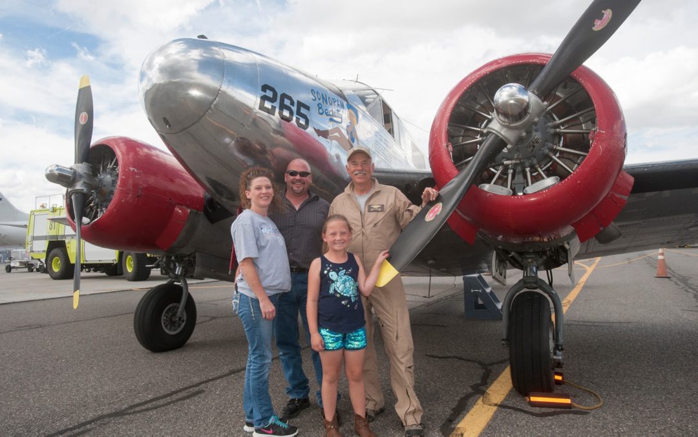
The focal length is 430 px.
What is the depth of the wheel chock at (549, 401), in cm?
298.6
